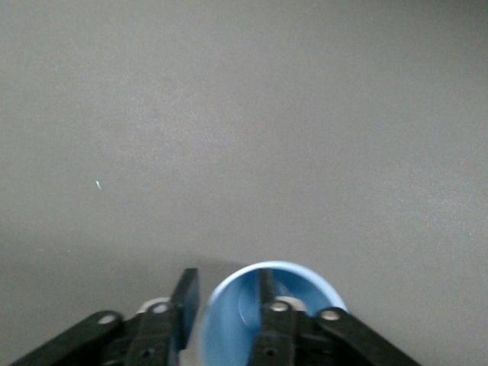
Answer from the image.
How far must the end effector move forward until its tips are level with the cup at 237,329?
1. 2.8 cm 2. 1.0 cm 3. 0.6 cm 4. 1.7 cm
1
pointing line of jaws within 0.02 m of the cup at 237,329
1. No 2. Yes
1
